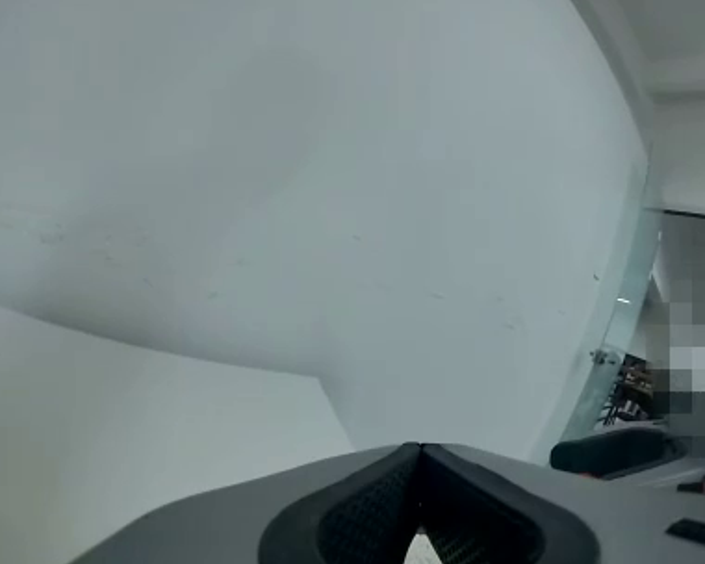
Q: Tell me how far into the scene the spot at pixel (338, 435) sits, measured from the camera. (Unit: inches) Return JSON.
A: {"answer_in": 15.5}
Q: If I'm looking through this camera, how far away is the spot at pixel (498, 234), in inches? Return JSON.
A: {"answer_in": 29.6}
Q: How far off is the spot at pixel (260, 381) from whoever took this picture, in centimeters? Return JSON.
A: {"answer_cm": 47.9}
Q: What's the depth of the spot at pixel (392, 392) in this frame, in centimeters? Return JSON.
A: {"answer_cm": 71.0}
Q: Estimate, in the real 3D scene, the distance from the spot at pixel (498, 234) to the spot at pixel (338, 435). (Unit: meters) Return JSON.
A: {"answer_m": 0.690}
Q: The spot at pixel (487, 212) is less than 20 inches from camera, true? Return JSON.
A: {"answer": false}
